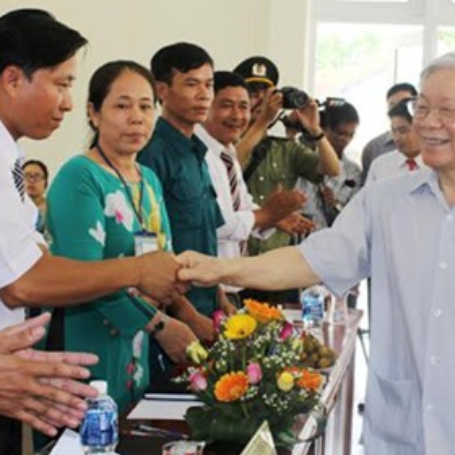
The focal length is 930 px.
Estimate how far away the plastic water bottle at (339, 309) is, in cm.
335.2
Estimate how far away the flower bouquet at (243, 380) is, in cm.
184.5
